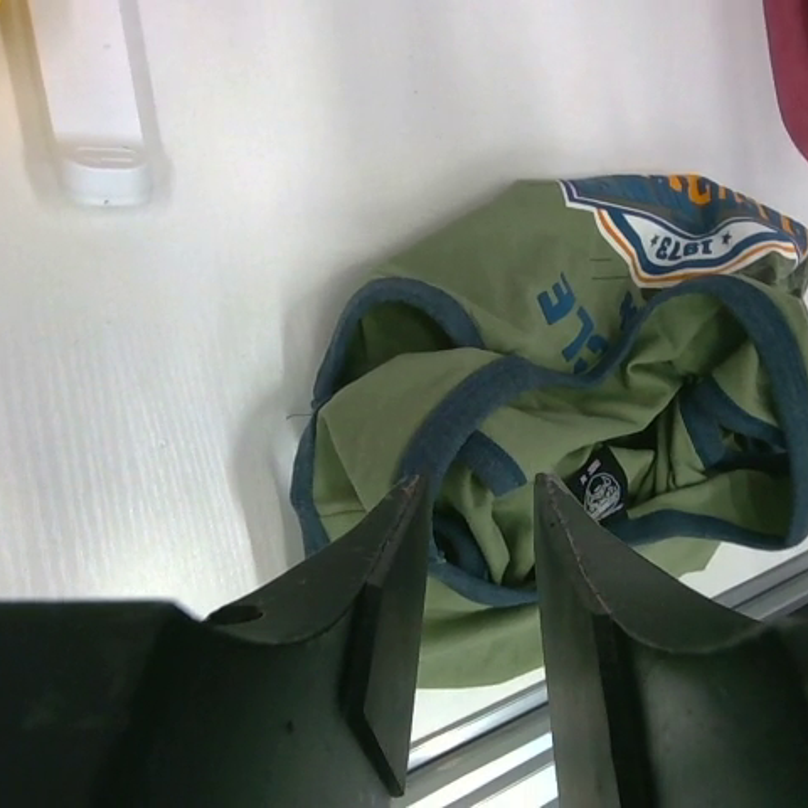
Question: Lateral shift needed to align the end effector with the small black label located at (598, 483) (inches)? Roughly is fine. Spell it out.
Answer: right: two inches

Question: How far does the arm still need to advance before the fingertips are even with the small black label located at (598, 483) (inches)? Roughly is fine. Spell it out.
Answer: three inches

